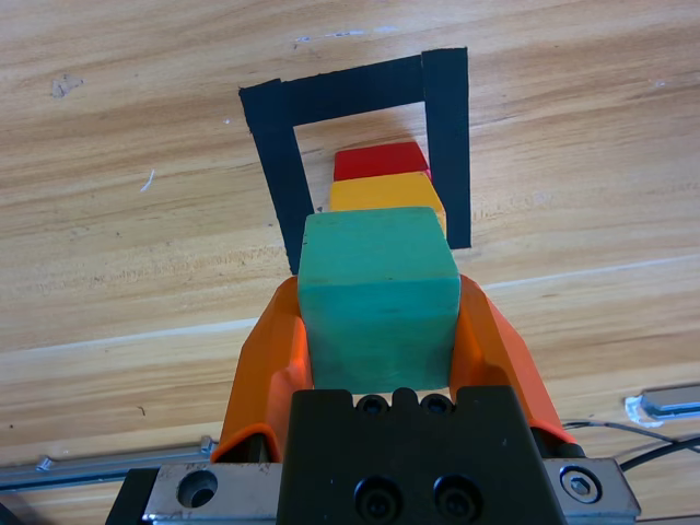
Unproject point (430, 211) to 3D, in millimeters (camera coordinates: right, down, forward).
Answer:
(24, -16, 130)

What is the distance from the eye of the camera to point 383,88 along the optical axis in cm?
19.4

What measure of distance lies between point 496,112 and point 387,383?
0.142 m

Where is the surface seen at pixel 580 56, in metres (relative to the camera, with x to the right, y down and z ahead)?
(0.101, -0.092, 0.187)

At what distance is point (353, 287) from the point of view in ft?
0.349

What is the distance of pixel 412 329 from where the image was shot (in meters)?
0.114

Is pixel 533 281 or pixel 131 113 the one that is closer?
pixel 131 113

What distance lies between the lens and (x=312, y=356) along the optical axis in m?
0.119

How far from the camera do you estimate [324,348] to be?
118mm

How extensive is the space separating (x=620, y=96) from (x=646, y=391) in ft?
0.722

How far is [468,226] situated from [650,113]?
9.8 centimetres

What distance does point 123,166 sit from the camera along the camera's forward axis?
0.696 ft

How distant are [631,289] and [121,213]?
0.965 ft

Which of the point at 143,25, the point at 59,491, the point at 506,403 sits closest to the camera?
the point at 506,403

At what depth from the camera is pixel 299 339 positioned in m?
0.106

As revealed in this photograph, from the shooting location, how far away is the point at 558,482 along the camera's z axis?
0.067 meters

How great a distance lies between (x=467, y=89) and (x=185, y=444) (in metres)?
0.317

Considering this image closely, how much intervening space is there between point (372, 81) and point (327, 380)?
0.442ft

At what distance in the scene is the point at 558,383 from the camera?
0.300m

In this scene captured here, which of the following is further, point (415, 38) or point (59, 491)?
point (59, 491)

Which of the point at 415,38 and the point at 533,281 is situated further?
the point at 533,281

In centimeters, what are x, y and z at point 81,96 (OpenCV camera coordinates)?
(-12.2, -7.7, 19.4)

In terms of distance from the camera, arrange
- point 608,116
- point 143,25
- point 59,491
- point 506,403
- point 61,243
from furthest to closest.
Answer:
point 59,491 > point 61,243 > point 608,116 > point 143,25 > point 506,403
